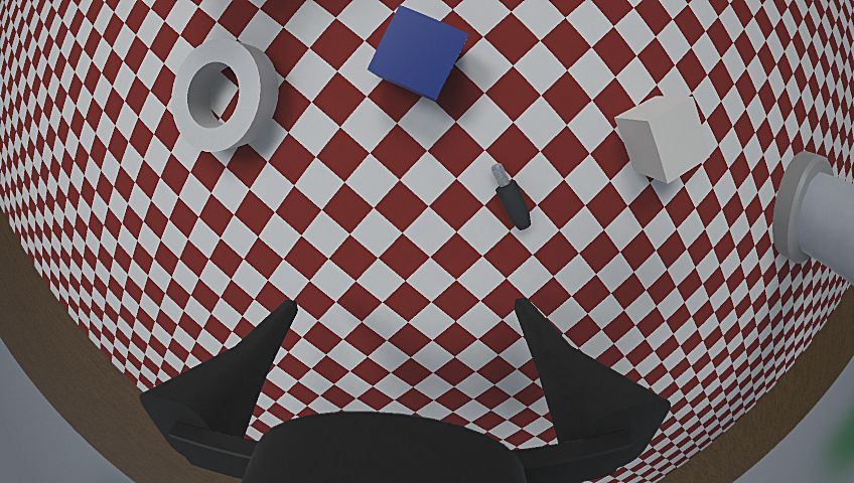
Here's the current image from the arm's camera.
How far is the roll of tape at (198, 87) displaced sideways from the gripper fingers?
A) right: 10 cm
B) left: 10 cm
B
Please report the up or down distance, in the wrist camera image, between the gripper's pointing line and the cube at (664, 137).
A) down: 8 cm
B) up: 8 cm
B
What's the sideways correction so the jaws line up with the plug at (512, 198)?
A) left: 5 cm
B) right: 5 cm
B
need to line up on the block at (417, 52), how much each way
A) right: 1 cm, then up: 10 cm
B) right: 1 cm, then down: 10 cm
A
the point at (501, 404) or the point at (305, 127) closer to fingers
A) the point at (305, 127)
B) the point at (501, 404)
A
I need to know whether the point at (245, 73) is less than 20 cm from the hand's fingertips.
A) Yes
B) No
A
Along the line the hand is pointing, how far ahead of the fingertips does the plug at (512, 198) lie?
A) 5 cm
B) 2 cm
B
